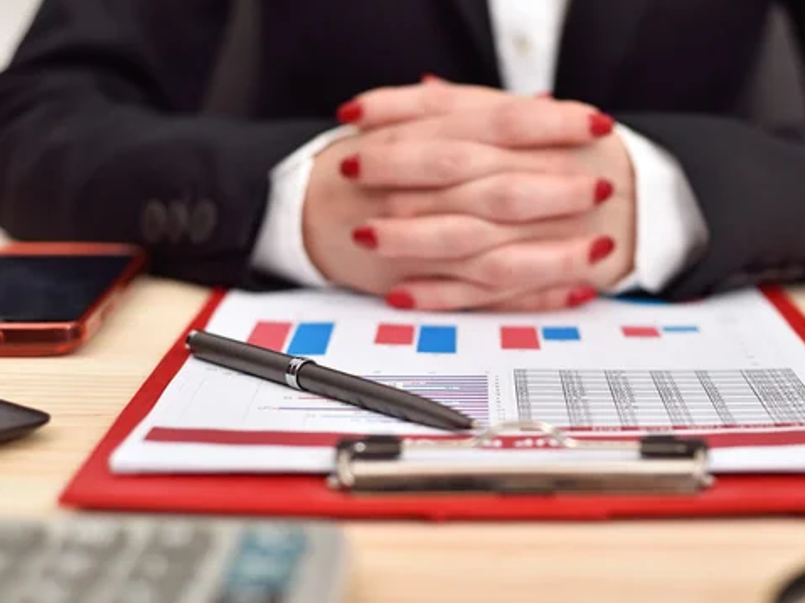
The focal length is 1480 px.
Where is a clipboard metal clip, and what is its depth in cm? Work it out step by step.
Location: (522, 462)
Opposite edges: (334, 465), (704, 465)
Size in pixels = 704 - 334 = 370 px
Actual size ≈ 9.8 cm
Distance = focal length * actual size / size in pixels = 1480 * 9.8 / 370 = 39.2 cm
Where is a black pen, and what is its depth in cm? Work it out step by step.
Location: (324, 381)
Opposite edges: (186, 341), (472, 425)
Size in pixels = sqrt((472 - 186)^2 + (425 - 341)^2) = 298 px
Actual size ≈ 9.1 cm
Distance = focal length * actual size / size in pixels = 1480 * 9.1 / 298 = 45.2 cm
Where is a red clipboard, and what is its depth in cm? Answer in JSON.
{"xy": [719, 497], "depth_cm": 39.0}
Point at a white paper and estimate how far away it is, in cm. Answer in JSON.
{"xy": [495, 384], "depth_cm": 46.1}
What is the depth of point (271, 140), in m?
0.597
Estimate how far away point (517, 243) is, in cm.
54.6
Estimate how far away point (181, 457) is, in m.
0.402
